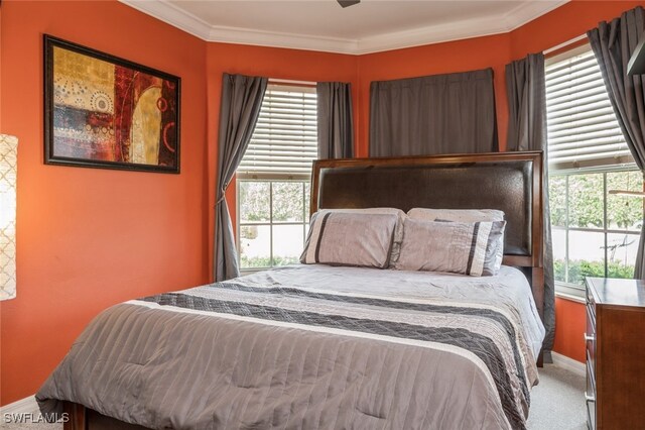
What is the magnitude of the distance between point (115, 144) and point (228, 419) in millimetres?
2321

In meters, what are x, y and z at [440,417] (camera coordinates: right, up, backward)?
(0.33, -0.56, -1.17)

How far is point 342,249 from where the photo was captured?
3.00 meters

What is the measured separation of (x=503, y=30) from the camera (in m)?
3.58

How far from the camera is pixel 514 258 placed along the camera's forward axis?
10.2 feet

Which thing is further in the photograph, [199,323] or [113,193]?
[113,193]

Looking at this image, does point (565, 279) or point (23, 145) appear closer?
point (23, 145)

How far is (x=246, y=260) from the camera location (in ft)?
13.0

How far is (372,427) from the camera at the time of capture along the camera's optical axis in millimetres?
1214

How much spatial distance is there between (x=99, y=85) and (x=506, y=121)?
3.15 m

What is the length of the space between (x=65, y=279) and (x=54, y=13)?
1.66m

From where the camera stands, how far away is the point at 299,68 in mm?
3982

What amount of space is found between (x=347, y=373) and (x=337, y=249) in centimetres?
173

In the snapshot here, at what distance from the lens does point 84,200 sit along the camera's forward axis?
2824 millimetres

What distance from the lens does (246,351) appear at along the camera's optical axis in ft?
4.89

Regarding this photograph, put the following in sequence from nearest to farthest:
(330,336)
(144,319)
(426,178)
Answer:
(330,336), (144,319), (426,178)

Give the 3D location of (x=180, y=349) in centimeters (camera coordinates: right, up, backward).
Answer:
(-53, -51, -160)

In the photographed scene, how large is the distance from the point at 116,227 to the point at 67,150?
0.62m

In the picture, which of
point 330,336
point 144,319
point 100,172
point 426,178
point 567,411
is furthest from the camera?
point 426,178

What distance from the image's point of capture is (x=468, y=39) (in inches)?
147

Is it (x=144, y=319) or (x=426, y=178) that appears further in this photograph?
(x=426, y=178)

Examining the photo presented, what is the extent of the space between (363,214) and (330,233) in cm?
29

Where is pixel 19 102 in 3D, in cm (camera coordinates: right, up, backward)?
(-176, 65, -247)
